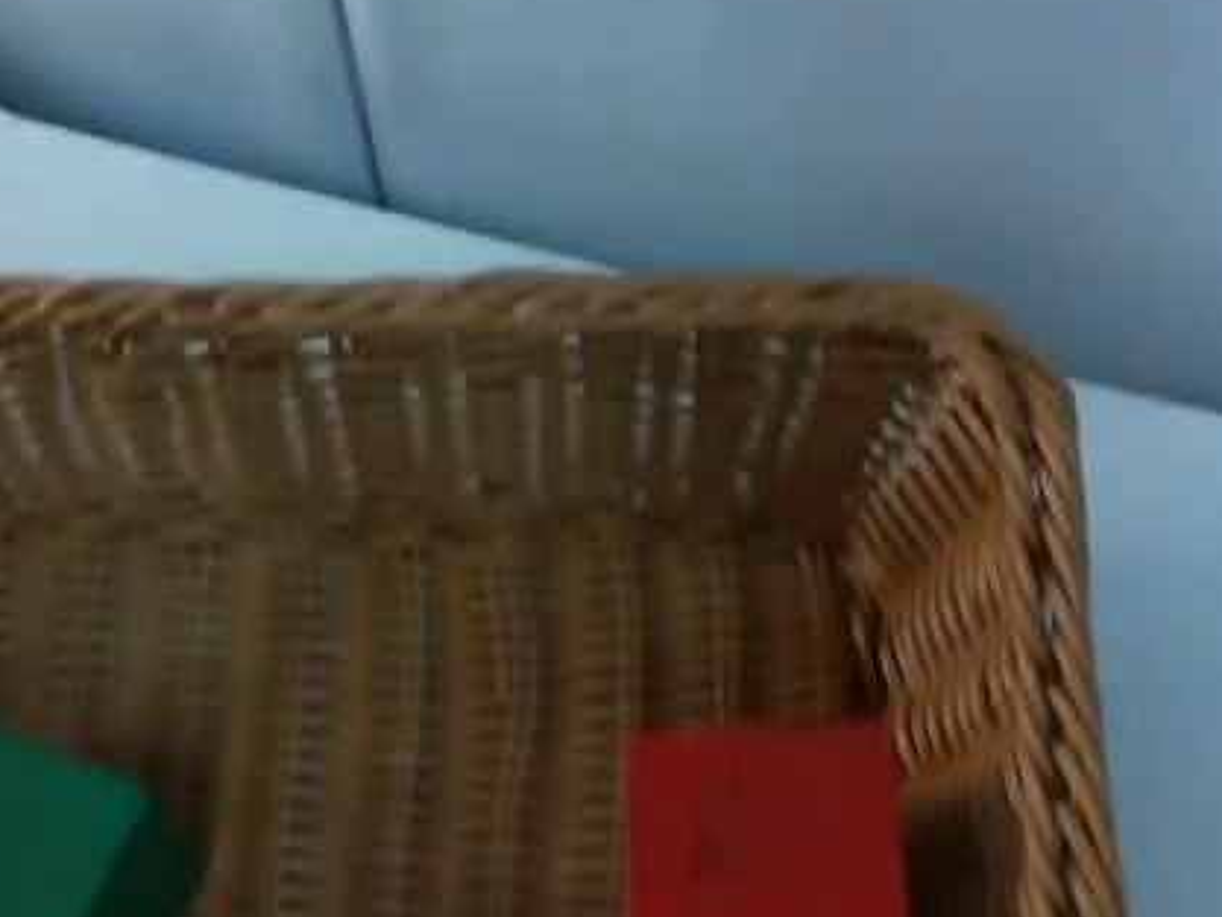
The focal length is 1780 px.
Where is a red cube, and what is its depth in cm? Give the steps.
Location: (763, 821)
Endpoints: (628, 881), (904, 881)
Size in pixels = 904 - 628 = 276 px
Real size: about 4.8 cm
Depth = focal length * real size / size in pixels = 1780 * 4.8 / 276 = 31.0 cm
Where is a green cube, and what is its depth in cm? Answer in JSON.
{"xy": [16, 880], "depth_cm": 32.5}
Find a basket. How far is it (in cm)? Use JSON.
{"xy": [347, 563], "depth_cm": 40.0}
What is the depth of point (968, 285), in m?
0.445
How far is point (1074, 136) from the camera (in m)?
0.386
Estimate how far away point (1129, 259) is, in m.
0.418
